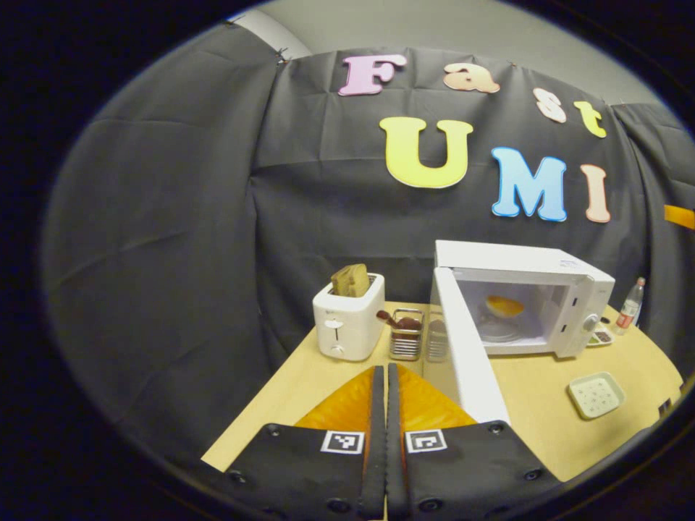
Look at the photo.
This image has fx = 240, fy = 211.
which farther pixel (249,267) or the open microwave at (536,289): pixel (249,267)
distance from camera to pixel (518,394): 30.0 cm
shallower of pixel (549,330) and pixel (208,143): pixel (549,330)
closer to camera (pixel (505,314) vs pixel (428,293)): pixel (505,314)
